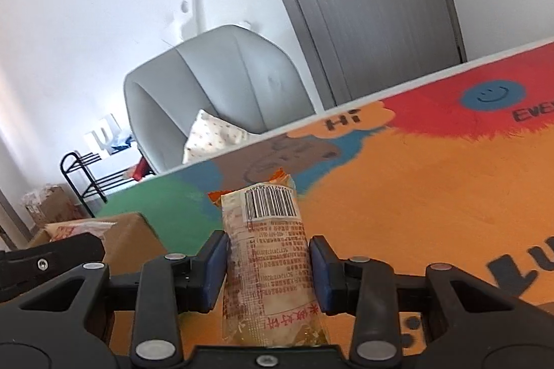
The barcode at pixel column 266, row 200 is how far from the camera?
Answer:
14.5 cm.
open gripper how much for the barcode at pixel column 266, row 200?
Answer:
1.9 cm.
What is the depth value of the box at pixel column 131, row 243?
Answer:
27.5 cm.
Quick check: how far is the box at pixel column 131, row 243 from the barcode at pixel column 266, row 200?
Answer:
17.6 cm.
